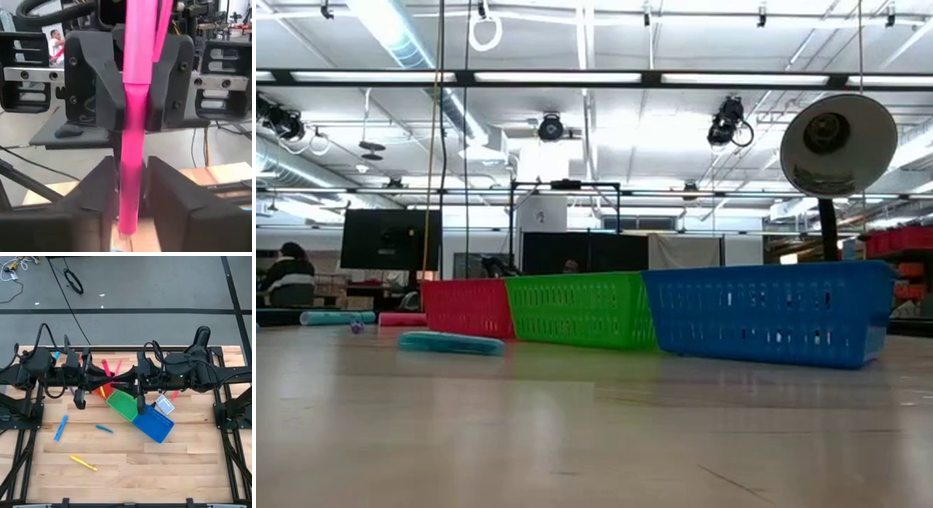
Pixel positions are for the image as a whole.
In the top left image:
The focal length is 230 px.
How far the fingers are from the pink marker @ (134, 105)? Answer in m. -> approx. 0.032 m
